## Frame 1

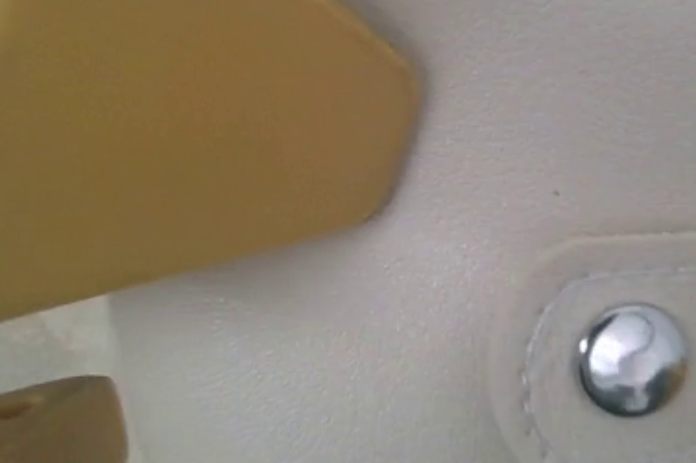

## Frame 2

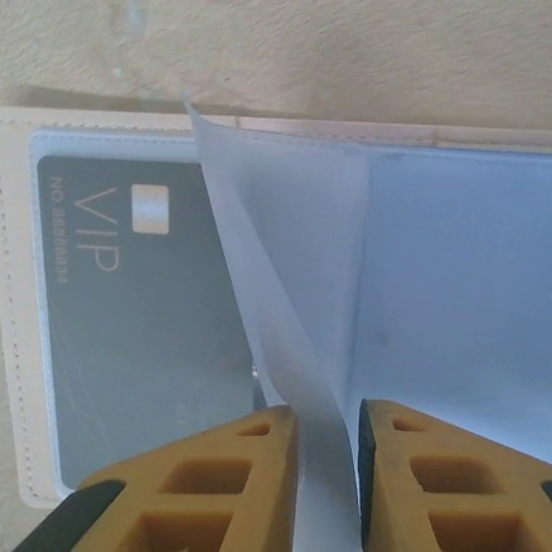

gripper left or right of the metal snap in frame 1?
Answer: left
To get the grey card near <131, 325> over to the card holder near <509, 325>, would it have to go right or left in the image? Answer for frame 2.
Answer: right
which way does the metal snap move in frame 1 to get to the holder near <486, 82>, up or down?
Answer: up
